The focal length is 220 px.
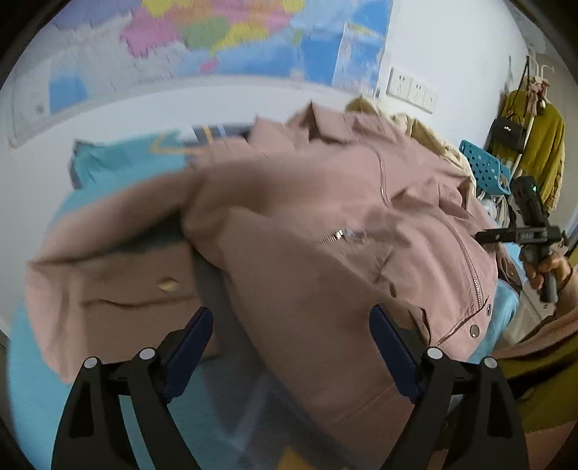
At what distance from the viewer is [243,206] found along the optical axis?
0.215 m

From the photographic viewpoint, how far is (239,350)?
14.5cm

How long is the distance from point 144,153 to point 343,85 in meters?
0.480

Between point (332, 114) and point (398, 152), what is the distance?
15.1 centimetres

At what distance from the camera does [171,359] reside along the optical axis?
6.5 centimetres

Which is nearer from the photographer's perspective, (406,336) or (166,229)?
(406,336)

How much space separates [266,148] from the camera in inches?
13.59

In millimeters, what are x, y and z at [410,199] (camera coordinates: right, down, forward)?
(197, -81, 314)

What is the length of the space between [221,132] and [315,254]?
0.394 metres

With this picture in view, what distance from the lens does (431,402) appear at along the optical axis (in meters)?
0.043

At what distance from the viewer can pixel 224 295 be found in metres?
0.176

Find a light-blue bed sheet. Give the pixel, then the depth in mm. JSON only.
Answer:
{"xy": [108, 170], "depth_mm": 322}

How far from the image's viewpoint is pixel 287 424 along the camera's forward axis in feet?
0.360

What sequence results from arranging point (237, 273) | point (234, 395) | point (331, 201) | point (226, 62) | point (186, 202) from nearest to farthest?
point (234, 395) → point (237, 273) → point (186, 202) → point (331, 201) → point (226, 62)

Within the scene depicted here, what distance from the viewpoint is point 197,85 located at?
0.325 m

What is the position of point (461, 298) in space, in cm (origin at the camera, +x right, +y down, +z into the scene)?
(18.6, 5.3, 18.1)

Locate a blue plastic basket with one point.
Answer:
(484, 166)

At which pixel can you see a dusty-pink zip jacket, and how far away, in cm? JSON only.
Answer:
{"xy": [325, 224], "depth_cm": 24.0}

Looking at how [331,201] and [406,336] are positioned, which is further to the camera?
[331,201]

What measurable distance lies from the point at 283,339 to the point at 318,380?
33 mm

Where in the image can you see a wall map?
(217, 40)
